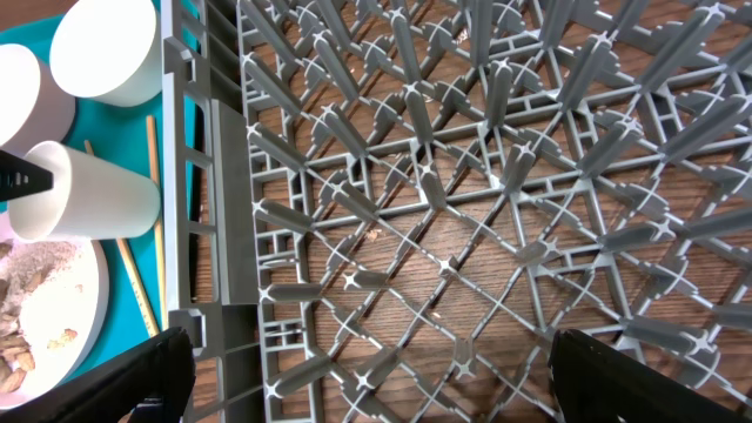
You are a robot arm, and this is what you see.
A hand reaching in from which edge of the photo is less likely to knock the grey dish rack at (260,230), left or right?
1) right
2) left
1) right
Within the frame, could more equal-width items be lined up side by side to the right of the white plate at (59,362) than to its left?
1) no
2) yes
2) yes
